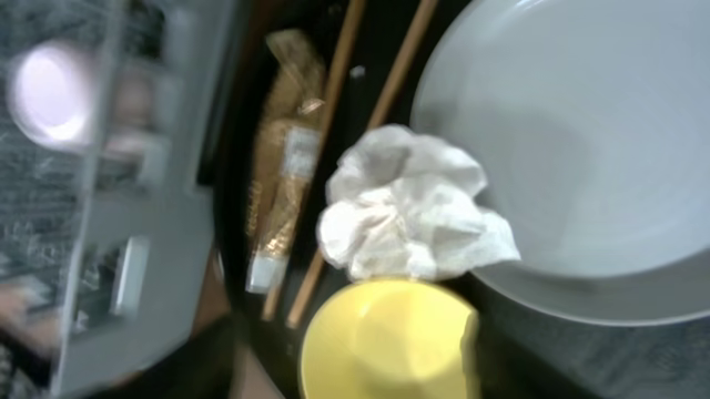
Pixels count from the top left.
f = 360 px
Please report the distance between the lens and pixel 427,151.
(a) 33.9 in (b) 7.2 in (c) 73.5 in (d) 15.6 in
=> b
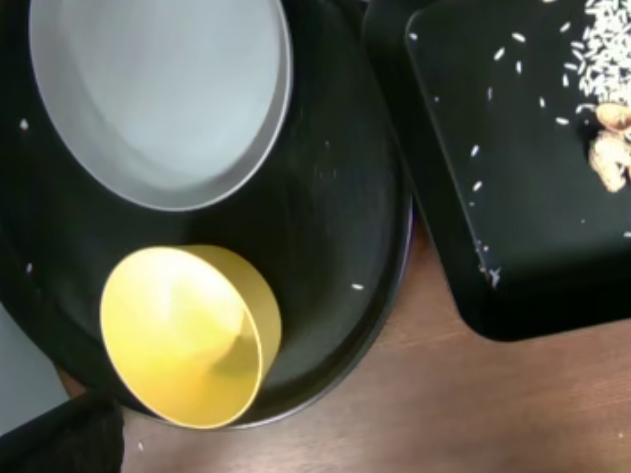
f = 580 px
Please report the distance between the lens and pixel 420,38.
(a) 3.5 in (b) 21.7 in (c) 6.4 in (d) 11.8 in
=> d
